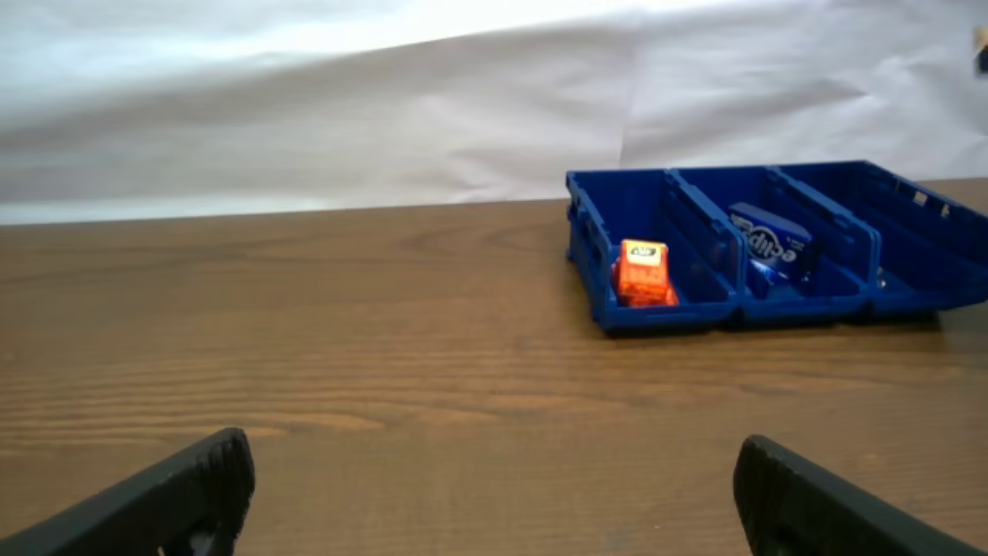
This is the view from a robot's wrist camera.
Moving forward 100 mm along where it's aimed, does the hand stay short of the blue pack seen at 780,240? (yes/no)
Yes
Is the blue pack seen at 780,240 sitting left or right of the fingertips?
Right
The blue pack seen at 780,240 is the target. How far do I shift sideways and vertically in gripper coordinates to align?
228 mm to the right, then 83 mm down
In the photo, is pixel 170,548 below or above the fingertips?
Below
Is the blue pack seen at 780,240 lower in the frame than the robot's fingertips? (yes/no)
No
